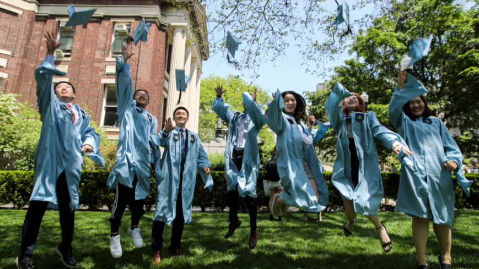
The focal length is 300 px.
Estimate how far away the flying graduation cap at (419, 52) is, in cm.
343.0
